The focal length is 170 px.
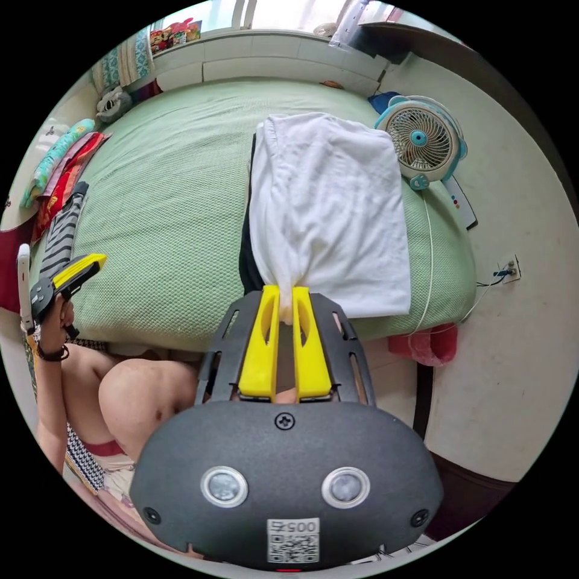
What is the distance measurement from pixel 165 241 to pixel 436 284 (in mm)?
619

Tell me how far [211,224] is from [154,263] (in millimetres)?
134

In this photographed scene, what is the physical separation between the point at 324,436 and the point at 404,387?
3.759ft

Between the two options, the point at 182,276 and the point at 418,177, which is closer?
the point at 182,276

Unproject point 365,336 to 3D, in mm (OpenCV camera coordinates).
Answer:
(148, 86, 312)

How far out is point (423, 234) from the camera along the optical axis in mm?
345

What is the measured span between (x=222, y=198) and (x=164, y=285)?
0.200 meters

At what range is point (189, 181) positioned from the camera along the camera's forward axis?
11.42 inches

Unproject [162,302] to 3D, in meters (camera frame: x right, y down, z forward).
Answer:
(-0.227, 0.016, 0.248)

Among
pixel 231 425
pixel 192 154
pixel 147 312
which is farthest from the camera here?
pixel 192 154

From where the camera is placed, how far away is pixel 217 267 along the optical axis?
0.868 ft

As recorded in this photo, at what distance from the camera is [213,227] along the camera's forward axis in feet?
0.920

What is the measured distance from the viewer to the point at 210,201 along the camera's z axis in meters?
0.290

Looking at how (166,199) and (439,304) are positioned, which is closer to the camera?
(166,199)

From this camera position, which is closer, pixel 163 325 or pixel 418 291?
pixel 163 325

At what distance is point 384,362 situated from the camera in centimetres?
81.1

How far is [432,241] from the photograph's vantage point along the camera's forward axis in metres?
0.345

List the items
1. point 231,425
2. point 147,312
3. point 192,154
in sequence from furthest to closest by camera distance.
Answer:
point 192,154, point 147,312, point 231,425

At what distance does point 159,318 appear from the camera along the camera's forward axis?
0.248 m

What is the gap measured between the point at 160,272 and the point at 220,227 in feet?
0.457

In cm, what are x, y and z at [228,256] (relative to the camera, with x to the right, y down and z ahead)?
(-10.6, -6.2, 27.1)

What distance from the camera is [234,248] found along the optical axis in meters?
0.276

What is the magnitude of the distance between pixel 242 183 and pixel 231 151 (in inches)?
5.09
